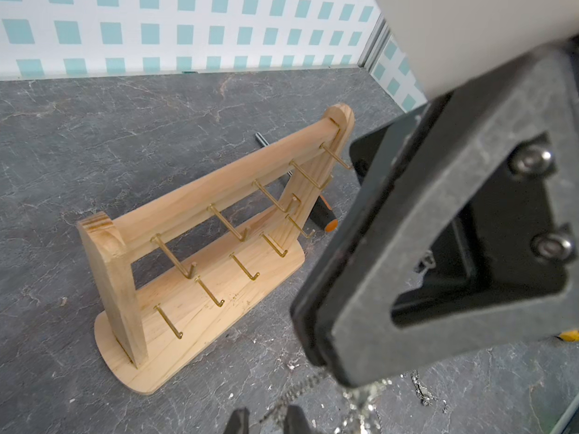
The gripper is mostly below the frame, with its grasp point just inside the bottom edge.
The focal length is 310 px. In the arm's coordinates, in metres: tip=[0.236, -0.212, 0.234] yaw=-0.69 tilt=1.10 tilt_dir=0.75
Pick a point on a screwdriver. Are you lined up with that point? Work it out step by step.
Screwdriver: pixel (322, 222)
Spot straight below the gripper: (265, 430)
Error right in the image ≈ 0.133 m
Error up in the image ≈ 0.272 m
Image right, in the arm's axes = (cos(yaw), sin(yaw)) = (cos(-0.69), sin(-0.69)) = (0.771, -0.637)
Image up, in the arm's axes = (-sin(yaw), cos(yaw)) = (0.637, 0.771)
Move = error right × image right + error up × image up = 0.133 × (0.771, -0.637) + 0.272 × (0.637, 0.771) = (0.276, 0.125) m
Goal = tip + move = (0.236, -0.212) + (0.276, 0.125) = (0.512, -0.087) m
Distance to move = √(0.276² + 0.125²) = 0.303 m
Lined up (within 0.02 m)? 0.303 ≥ 0.02, so no
